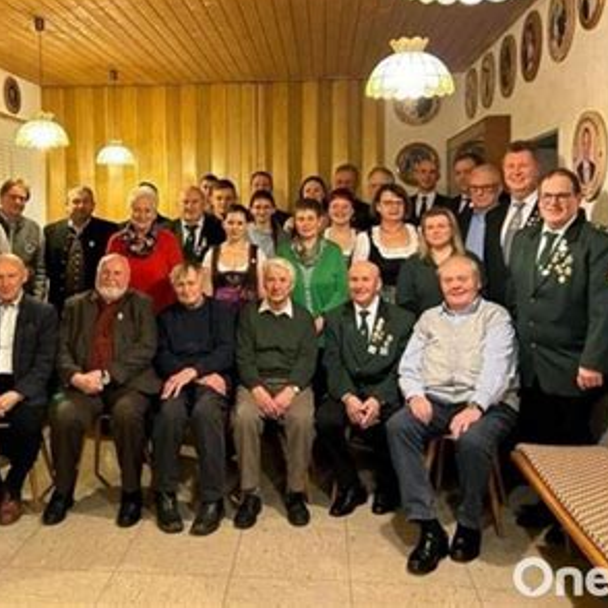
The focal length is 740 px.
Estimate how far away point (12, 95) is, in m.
6.44
